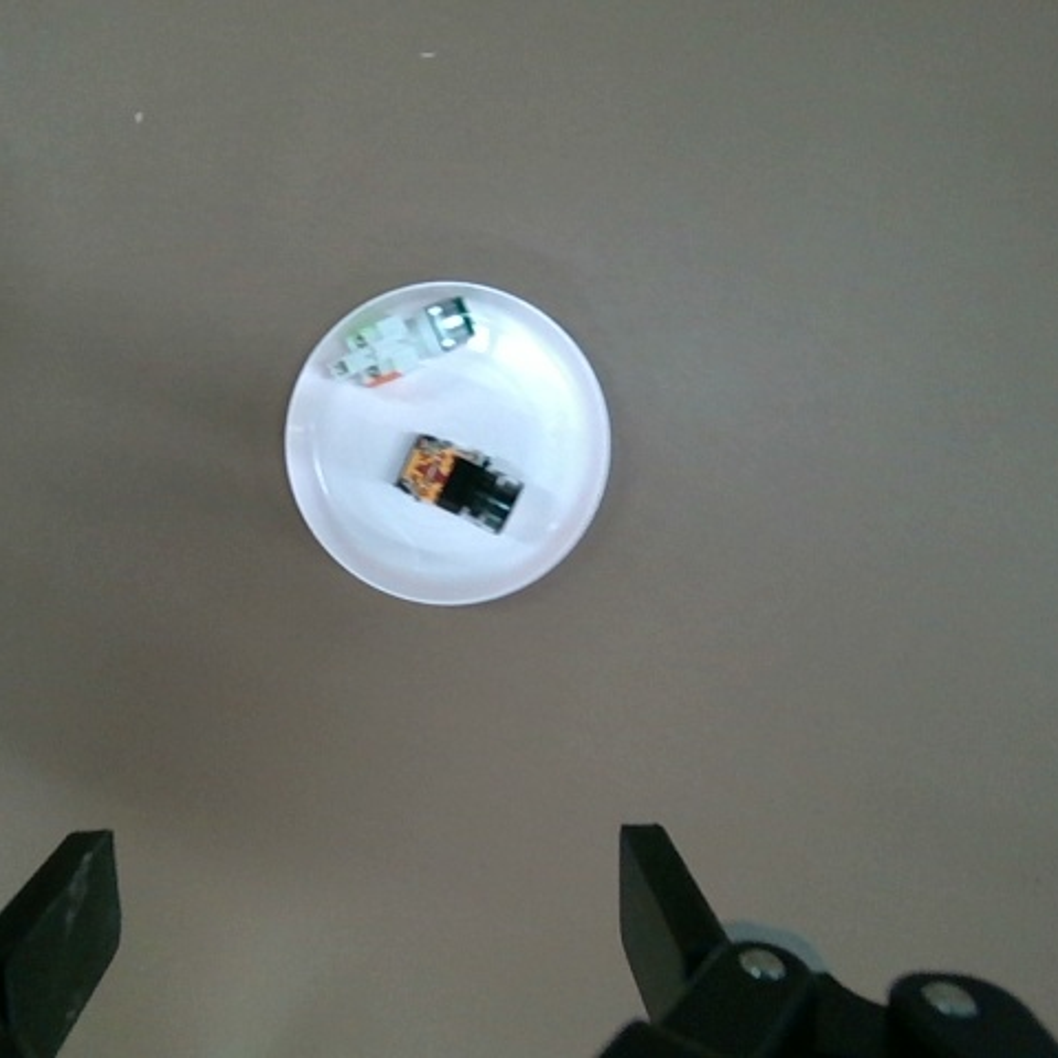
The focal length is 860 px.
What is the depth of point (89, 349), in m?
0.512
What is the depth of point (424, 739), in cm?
54.0
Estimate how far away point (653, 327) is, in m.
0.482
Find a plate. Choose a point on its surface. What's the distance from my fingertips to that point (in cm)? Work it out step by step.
Where the fingertips would meet: at (367, 843), depth ≈ 16.4 cm
Plate: at (519, 397), depth ≈ 49.2 cm
Ahead = object depth - fingertip depth = 49.2 - 16.4 = 32.8 cm
Right of the fingertips ≈ 6.5 cm
Down from the fingertips ≈ -13.7 cm
Distance = √(ahead² + right² + down²) = √(32.8² + 6.5² + (-13.7)²) = 36.1 cm
